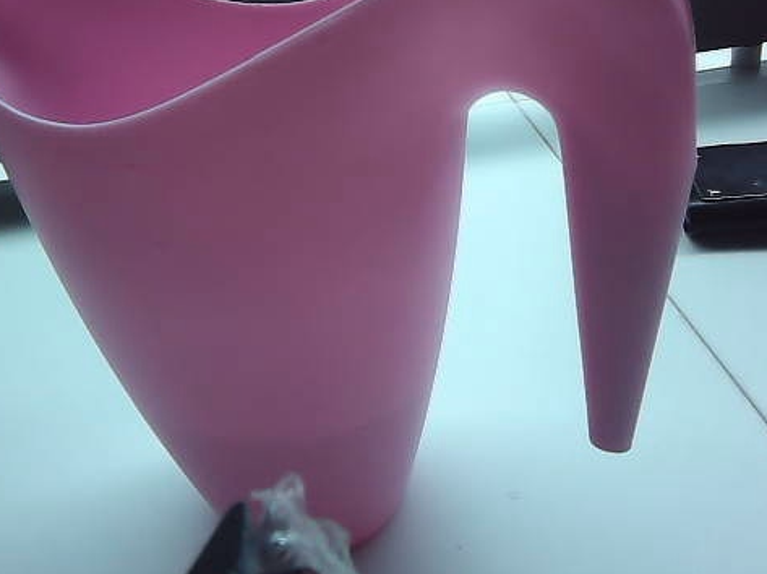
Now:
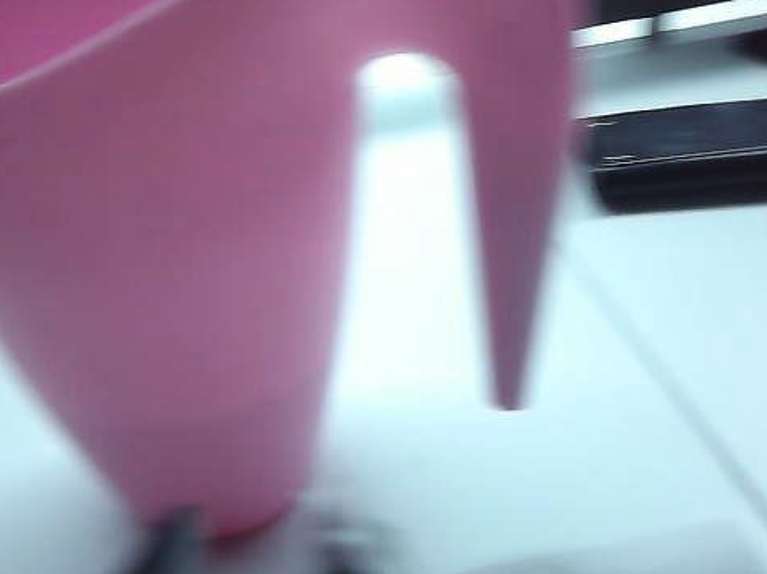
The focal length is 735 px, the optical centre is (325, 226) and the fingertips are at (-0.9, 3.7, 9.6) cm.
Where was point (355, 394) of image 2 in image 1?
[446, 418]
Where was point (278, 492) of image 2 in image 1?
[373, 512]
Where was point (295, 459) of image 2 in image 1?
[392, 482]
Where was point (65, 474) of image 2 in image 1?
[167, 474]
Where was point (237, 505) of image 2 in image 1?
[335, 521]
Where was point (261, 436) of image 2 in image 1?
[365, 456]
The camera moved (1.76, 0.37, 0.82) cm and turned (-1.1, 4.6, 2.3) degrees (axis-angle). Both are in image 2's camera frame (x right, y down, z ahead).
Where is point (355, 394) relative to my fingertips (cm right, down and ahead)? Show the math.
In image 1: (446, 418)
Lens distortion: small
Without the rotation = (446, 418) rotated by (1.1, -4.6, -2.3) degrees = (393, 397)
Shift in x = 393 - 355 = 38 px
Pixels from centre = 393 - 325 = 68 px
Depth = (focal length × move right - pixels from centre × move ahead) / shift = (735 × 1.76 - 68 × 0.82) / 38 = (1293.6 - 55.76) / 38 = 1237.84 / 38 = 32.6 cm
Right of the camera = (x - centre x) × depth / focal length = (355 - 325) × 32.6 / 735 = 1.3 cm
Down from the camera = (y - centre y) × depth / focal length = (394 - 226) × 32.6 / 735 = 7.5 cm
Offset = (right, down, depth) - fingertips = (1.3, 7.5, 32.6) - (-0.9, 3.7, 9.6) = (2.2, 3.8, 23.0) cm
Would the fingertips close on that exact spot? no
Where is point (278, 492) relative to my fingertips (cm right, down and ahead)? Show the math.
In image 1: (373, 512)
Lens distortion: small
Without the rotation = (373, 512) rotated by (1.1, -4.6, -2.3) degrees = (325, 494)
Shift in x = 325 - 278 = 47 px
Pixels from centre = 325 - 325 = 0 px
Depth = (focal length × move right - pixels from centre × move ahead) / shift = (735 × 1.76 - 0 × 0.82) / 47 = (1293.6 - 0) / 47 = 1293.6 / 47 = 27.5 cm
Right of the camera = (x - centre x) × depth / focal length = (278 - 325) × 27.5 / 735 = -1.8 cm
Down from the camera = (y - centre y) × depth / focal length = (492 - 226) × 27.5 / 735 = 10.0 cm
Offset = (right, down, depth) - fingertips = (-1.8, 10.0, 27.5) - (-0.9, 3.7, 9.6) = (-0.9, 6.3, 17.9) cm
Would the fingertips close on that exact spot? no
